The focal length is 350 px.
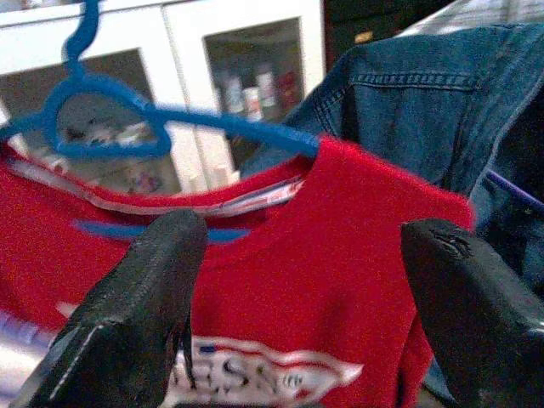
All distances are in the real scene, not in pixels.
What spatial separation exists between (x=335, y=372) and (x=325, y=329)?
0.046 meters

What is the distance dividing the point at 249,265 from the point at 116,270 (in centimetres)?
13.7

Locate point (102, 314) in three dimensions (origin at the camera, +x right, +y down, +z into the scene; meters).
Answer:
(-0.029, 0.019, 0.059)

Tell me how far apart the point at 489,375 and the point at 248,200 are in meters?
0.133

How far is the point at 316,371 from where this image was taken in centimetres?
25.4

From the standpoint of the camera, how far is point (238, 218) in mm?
193

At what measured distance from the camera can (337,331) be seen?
23.2cm

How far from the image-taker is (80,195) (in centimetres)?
20.6

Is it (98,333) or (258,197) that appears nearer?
(98,333)

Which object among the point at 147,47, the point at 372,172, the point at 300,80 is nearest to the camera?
the point at 372,172

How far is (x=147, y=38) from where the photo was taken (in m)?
0.608

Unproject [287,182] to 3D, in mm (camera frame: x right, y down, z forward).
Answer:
(7, -10, 175)

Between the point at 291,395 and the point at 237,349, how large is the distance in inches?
2.29

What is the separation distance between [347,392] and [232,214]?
175 mm

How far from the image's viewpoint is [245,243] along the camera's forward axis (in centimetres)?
19.3

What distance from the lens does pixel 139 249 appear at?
0.075m

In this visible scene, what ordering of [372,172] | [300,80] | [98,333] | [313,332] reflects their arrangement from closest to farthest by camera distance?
[98,333]
[372,172]
[313,332]
[300,80]

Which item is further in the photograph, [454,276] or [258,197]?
[258,197]

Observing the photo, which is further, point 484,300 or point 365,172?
point 365,172

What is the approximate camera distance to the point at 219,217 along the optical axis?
19.3 cm

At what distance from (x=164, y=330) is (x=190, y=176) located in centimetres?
78.2

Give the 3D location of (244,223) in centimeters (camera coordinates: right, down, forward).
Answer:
(-1.7, 1.1, 19.5)

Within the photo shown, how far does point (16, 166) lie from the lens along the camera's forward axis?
0.204 metres
